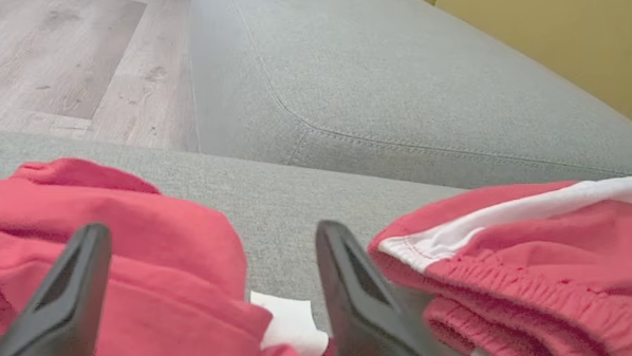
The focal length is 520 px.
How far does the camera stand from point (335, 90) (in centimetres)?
58.6

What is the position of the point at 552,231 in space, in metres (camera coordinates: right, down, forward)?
(0.112, 0.026, 0.273)

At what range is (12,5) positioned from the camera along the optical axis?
1676 mm

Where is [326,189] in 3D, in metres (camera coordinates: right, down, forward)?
(0.006, 0.007, 0.331)

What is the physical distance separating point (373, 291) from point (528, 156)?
56.3 centimetres

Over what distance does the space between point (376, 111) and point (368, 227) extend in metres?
0.29

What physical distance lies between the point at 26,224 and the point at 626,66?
38.70 inches

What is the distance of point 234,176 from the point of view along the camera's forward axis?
12.39 inches

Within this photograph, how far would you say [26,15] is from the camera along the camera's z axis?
1615 millimetres

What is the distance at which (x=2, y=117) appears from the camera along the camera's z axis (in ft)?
3.29

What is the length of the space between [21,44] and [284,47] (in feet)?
3.56

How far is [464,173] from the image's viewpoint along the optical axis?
1.913 feet

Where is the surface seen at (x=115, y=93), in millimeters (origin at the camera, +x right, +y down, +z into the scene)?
(-503, -217, 1253)

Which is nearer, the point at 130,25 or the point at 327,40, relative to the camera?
the point at 327,40

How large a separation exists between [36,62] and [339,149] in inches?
44.14

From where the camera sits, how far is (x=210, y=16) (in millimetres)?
1010

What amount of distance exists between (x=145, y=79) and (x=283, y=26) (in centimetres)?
73.3

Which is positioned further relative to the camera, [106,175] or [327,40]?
[327,40]

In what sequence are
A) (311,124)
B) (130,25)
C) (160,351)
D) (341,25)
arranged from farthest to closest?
(130,25), (341,25), (311,124), (160,351)

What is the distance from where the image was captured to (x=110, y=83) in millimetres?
1304

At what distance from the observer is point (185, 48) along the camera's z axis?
1.70 metres

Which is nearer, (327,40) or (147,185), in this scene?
(147,185)

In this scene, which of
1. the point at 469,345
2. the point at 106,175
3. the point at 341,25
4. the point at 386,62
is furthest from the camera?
the point at 341,25
